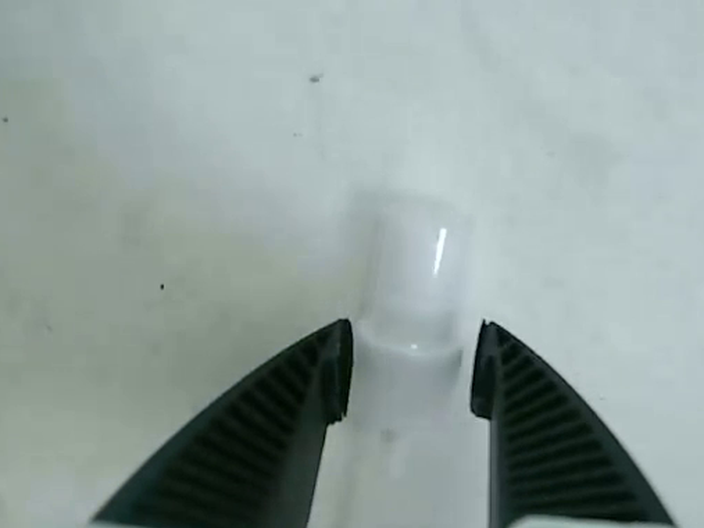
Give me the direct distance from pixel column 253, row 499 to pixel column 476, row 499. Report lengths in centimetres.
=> 9.3 cm
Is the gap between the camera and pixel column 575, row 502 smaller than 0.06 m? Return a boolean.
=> false
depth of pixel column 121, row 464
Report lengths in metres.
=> 0.166 m
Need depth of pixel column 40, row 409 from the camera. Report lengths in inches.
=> 6.4 in
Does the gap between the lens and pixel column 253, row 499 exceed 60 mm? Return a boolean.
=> true
